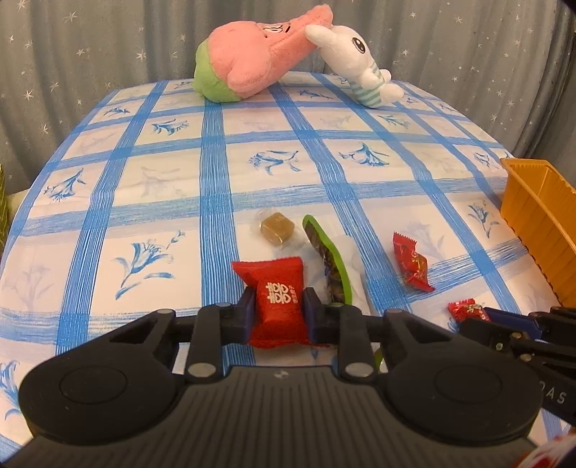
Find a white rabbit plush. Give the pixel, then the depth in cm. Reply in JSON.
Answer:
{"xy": [356, 61], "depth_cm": 33.0}

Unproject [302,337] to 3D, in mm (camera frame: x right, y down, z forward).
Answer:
(11, 57, 132)

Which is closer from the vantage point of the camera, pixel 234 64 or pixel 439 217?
pixel 439 217

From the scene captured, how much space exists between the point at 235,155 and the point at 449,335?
0.258 metres

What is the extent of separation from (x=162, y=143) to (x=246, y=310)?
0.856 feet

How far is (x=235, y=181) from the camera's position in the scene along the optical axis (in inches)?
9.78

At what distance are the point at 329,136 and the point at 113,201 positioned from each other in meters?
0.259

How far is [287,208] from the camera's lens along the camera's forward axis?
0.229m

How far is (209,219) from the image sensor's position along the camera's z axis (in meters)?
0.214

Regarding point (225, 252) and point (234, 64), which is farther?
point (234, 64)

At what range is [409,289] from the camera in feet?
0.597

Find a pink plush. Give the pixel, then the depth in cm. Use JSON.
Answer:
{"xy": [252, 64], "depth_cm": 30.2}

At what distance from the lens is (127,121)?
1.103ft

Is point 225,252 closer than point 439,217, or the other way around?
point 225,252

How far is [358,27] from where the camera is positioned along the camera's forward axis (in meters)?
0.501

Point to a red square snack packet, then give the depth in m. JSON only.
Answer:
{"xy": [275, 295], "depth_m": 0.136}

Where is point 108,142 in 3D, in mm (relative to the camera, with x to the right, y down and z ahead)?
(-230, -114, 293)

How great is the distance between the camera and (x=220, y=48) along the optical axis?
312mm

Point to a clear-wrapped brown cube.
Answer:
[277, 226]

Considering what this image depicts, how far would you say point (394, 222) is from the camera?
22.8 centimetres

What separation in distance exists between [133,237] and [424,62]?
86.4 cm
